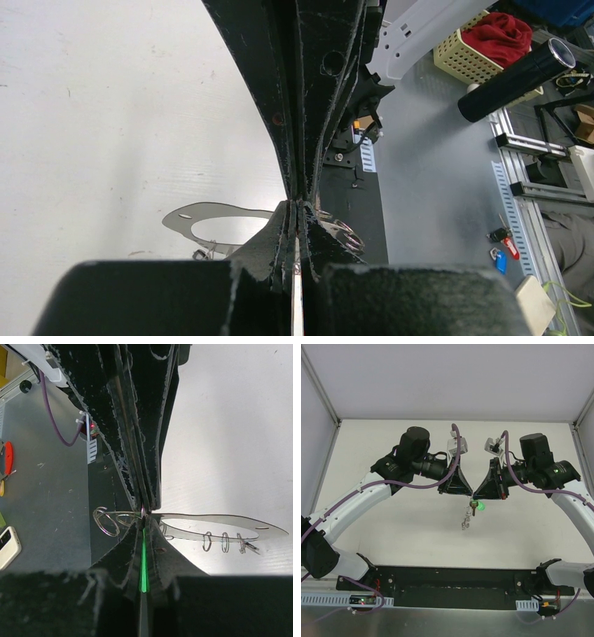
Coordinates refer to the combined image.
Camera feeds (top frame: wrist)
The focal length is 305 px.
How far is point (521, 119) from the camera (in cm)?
241.5
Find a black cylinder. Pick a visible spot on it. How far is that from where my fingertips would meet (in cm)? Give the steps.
Where the fingertips would meet: at (298, 208), depth: about 14.9 cm
Black cylinder: at (515, 76), depth: about 62.1 cm
Forward = object depth - fingertip depth = 62.1 - 14.9 = 47.2 cm
Right of the fingertips: about 44.4 cm
Down from the fingertips: about -21.2 cm
Straight-line distance = sqrt(forward^2 + right^2 + down^2) = sqrt(47.2^2 + 44.4^2 + (-21.2)^2) = 68.2 cm
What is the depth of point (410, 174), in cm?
59.0
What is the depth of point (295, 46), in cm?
10.5
